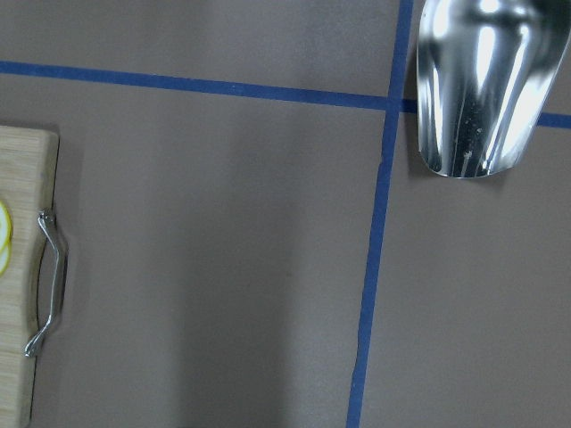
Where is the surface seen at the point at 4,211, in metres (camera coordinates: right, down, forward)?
(-0.217, -0.001, 0.317)

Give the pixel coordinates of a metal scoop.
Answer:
(477,80)

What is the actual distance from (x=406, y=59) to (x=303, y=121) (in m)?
0.09

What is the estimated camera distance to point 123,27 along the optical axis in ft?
1.08

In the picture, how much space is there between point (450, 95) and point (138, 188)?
9.69 inches

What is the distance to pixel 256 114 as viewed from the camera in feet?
1.06

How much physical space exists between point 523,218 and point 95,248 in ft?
1.09

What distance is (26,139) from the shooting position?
0.32m

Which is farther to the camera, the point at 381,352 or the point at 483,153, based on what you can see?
the point at 381,352

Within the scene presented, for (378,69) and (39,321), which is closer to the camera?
(378,69)

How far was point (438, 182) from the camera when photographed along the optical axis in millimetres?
313

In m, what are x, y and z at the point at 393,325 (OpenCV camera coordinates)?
(0.082, 0.087, 0.317)

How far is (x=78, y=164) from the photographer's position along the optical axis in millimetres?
335

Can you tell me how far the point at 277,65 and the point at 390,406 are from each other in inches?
10.94

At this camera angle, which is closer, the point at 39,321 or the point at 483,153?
the point at 483,153

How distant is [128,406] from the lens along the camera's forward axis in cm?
33.4

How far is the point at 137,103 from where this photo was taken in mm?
330

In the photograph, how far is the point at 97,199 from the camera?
13.14 inches
